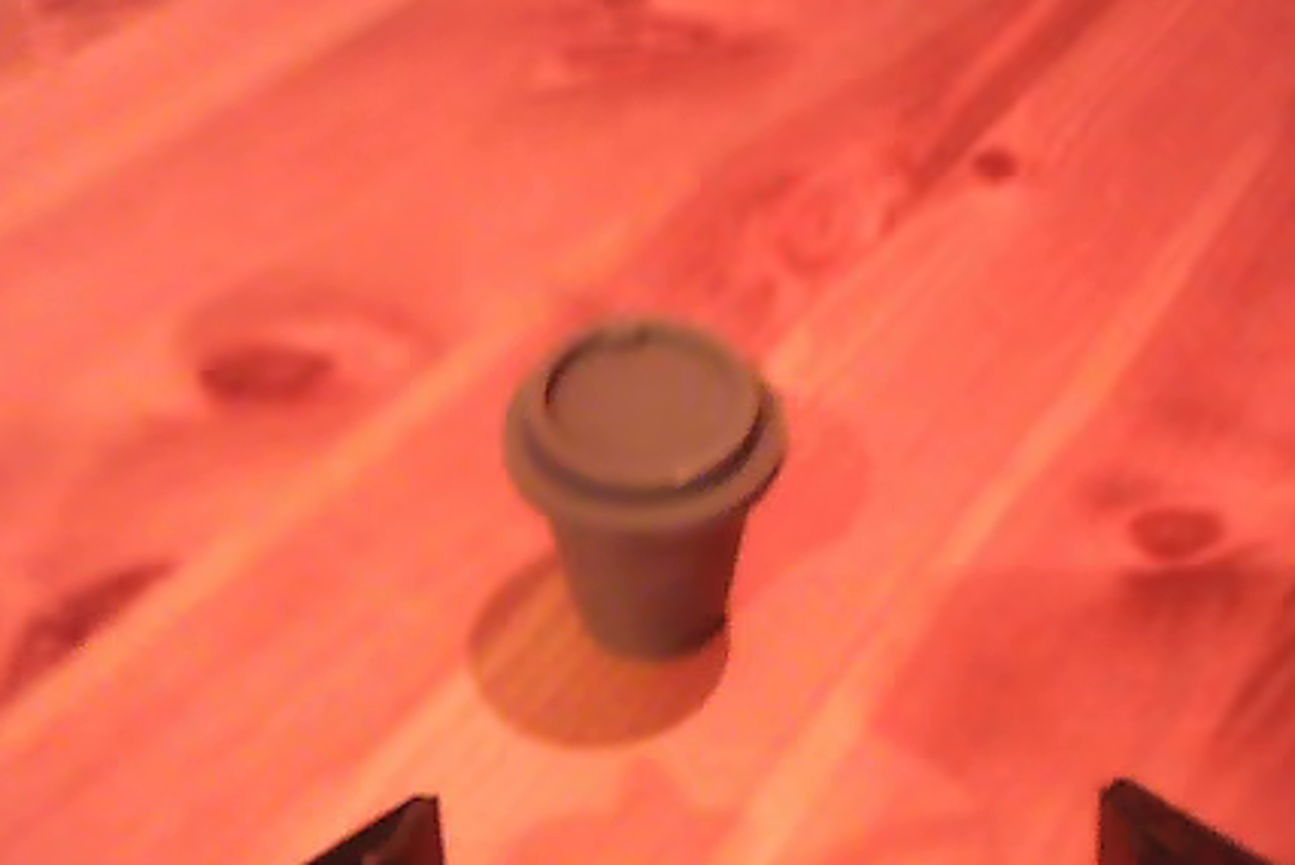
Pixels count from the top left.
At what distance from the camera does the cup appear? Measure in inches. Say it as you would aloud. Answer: seven inches
